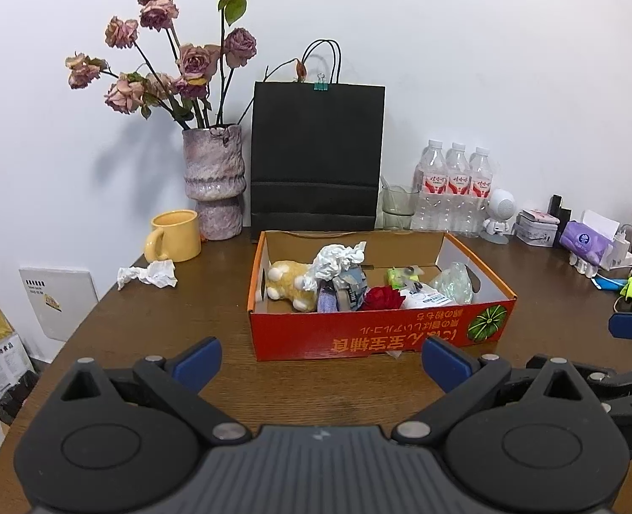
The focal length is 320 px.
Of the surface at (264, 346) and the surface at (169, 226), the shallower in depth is the surface at (264, 346).
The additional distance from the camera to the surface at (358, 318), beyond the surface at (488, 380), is 10 inches.
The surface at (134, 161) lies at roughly 27 inches from the camera.
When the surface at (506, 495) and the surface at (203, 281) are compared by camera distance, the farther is the surface at (203, 281).
